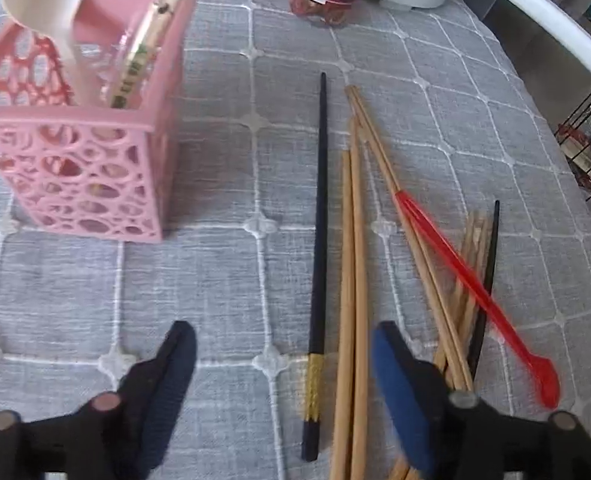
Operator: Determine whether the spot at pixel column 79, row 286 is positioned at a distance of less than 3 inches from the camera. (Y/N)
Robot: N.
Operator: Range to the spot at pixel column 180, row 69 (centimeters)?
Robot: 14.0 centimeters.
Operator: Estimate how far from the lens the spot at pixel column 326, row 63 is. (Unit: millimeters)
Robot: 260 millimeters.
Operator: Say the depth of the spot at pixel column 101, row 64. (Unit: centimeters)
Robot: 12.2 centimeters.
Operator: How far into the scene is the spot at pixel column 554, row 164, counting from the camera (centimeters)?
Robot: 29.5 centimeters.
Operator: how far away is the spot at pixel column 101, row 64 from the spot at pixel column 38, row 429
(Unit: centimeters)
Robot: 13.2 centimeters.
